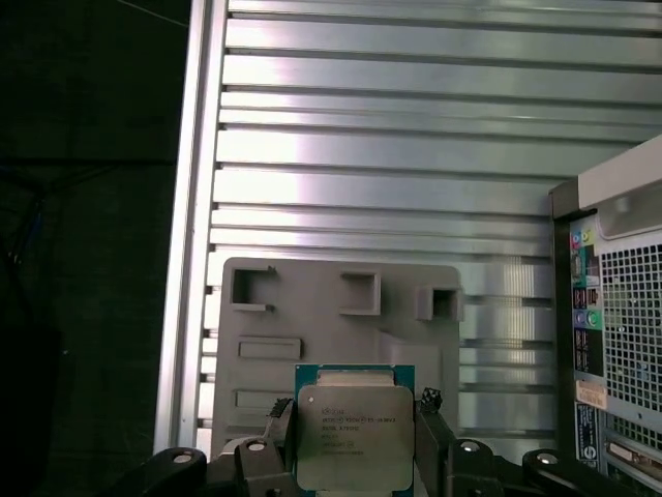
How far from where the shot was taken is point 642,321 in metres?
0.285

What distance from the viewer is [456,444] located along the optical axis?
113 mm

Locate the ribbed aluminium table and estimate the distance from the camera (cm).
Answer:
[384, 166], 39.6 cm

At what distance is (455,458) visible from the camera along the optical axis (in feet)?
0.343

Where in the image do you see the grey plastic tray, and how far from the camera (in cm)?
(341, 280), 37.6 cm

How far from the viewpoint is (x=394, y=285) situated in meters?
0.377

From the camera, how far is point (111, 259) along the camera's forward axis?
4.002 ft

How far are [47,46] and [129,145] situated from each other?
0.447 m

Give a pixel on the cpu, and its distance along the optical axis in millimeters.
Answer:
(354, 440), 149 millimeters

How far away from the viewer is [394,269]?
0.379 m

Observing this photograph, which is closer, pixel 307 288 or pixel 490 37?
pixel 307 288

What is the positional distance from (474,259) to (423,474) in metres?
0.284

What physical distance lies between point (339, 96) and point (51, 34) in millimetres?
1399

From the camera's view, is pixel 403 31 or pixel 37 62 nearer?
pixel 403 31

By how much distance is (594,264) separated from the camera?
336 mm

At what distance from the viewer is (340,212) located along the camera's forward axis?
1.286 feet

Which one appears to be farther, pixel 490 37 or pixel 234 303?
pixel 490 37

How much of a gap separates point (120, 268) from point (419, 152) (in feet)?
3.588

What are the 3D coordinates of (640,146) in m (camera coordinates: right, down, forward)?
(0.207, -0.072, 0.270)

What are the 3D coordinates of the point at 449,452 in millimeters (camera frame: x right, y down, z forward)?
(33, 54, 111)
